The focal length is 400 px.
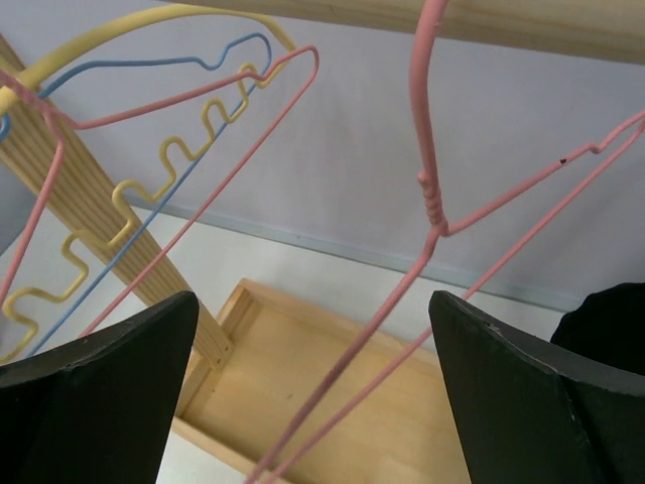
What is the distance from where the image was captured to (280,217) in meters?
0.714

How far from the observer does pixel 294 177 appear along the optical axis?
61.1 centimetres

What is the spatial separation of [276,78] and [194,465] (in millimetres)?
519

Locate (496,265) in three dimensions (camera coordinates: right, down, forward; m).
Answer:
(0.253, 0.029, 0.571)

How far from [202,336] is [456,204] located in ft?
1.262

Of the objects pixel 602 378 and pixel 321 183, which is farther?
pixel 321 183

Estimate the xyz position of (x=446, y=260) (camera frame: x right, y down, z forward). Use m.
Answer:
(0.205, 0.025, 0.651)

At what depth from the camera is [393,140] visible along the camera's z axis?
0.486 metres

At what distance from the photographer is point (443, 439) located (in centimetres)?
51.9

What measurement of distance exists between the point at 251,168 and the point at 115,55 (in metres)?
0.236

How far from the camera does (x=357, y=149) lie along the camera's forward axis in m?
0.519

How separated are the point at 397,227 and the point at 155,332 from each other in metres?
0.542

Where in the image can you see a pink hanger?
[433,202]

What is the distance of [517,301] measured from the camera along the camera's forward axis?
0.622 m

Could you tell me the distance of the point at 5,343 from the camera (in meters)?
0.668

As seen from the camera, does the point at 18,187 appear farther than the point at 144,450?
Yes

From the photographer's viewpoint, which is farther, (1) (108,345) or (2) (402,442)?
(2) (402,442)

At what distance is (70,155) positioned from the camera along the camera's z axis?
27.6 cm
